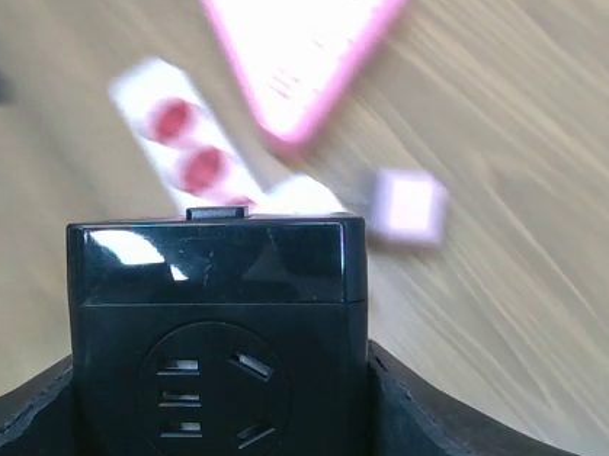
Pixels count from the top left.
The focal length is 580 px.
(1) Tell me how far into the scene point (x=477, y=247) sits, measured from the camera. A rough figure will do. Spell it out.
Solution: thirty-four centimetres
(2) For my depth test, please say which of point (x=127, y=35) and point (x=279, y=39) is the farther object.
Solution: point (x=127, y=35)
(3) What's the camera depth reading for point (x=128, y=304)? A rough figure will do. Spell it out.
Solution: eleven centimetres
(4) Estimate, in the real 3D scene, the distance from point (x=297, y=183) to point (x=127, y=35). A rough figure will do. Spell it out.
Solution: eighteen centimetres
